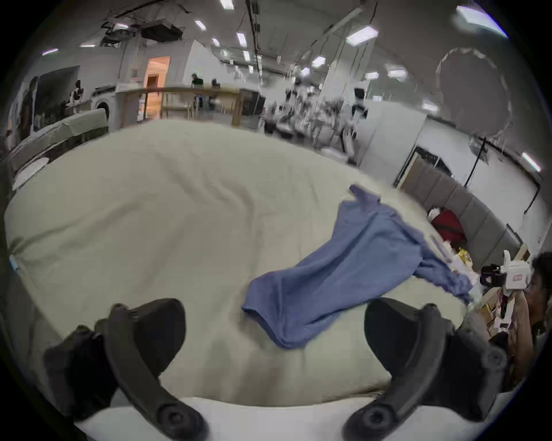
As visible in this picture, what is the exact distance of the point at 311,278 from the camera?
0.194 m

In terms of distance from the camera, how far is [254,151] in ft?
1.921

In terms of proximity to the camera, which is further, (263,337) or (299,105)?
(299,105)

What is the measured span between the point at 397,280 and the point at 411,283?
0.067m

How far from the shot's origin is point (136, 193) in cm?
21.7

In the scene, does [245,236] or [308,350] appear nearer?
[308,350]

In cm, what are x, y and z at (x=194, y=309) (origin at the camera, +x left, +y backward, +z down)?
(7.8, -12.8, 8.4)

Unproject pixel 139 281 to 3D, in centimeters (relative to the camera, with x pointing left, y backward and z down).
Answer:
(14.3, -12.3, 6.3)

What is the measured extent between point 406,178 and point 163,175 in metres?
1.614

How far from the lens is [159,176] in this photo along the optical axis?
278 mm

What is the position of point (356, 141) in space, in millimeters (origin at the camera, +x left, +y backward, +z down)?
(-1866, -3216, -1845)

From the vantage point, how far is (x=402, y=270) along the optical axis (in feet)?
0.838

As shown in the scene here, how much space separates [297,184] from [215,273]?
0.334 m

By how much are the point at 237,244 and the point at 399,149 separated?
10.662 feet

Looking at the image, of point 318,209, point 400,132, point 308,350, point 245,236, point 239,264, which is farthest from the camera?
point 400,132

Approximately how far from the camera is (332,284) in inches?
7.88

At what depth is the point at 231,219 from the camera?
0.245 meters

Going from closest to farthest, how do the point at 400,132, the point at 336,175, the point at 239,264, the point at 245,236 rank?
the point at 239,264, the point at 245,236, the point at 336,175, the point at 400,132

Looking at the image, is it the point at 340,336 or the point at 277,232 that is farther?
the point at 277,232

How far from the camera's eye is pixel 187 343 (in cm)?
10.1

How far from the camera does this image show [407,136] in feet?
6.441

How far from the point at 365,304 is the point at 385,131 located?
3.511 meters

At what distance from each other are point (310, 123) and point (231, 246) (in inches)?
194.30
